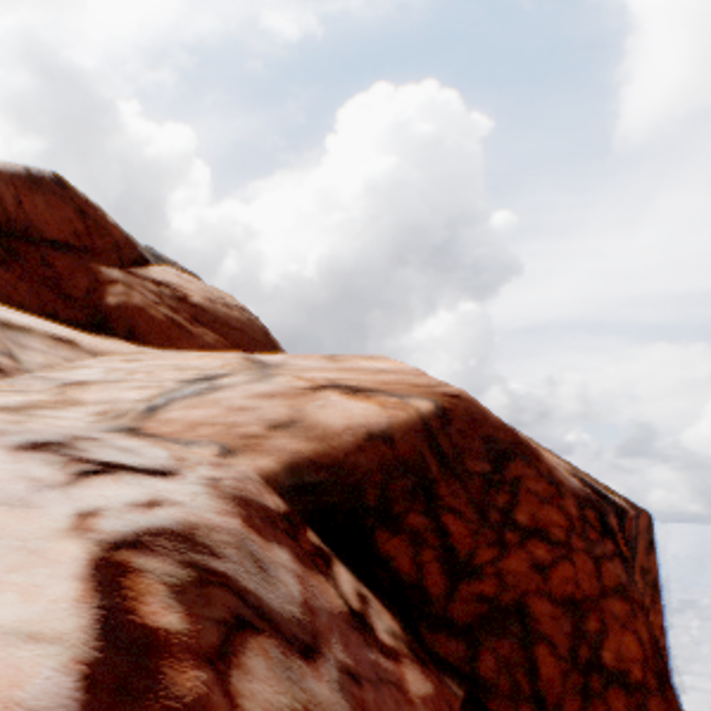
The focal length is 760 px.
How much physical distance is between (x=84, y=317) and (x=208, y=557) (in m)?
15.1

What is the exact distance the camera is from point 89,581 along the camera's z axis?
3041mm

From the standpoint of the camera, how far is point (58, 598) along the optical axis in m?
2.82

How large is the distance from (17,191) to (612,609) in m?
18.5

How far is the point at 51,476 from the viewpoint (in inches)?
179

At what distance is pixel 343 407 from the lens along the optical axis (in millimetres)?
6956

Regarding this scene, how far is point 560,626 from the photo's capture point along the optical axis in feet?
19.4

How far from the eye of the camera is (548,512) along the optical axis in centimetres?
687

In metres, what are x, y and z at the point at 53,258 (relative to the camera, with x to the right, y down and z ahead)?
(-7.43, -2.35, 18.51)

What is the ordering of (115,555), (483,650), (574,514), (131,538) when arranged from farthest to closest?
(574,514)
(483,650)
(131,538)
(115,555)

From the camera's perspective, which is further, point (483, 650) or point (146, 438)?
point (146, 438)

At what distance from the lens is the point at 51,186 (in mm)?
21411

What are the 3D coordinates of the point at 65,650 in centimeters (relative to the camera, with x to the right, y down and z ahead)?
(-103, 105, 247)

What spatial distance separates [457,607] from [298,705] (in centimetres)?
276

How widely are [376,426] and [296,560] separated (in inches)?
88.8

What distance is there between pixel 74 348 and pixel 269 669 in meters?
7.56

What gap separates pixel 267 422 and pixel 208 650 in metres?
3.75

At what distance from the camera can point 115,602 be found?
2.92 metres

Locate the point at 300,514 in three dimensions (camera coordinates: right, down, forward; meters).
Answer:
(-0.40, 1.16, 5.42)

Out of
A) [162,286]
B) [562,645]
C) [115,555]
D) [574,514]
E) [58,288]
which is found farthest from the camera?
[162,286]

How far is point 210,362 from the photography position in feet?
30.3

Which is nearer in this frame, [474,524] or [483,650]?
[483,650]

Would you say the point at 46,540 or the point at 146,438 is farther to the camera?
the point at 146,438
